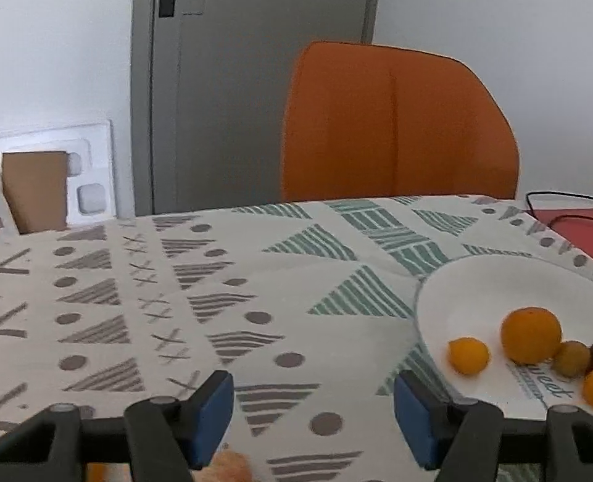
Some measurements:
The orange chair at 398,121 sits 0.785 m from the camera.
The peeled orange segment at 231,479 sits 0.183 m from the camera.
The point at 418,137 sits 0.794 m from the camera.
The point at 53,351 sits 0.257 m from the camera.
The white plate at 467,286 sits 0.319 m from the camera.
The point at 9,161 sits 1.329 m from the camera.
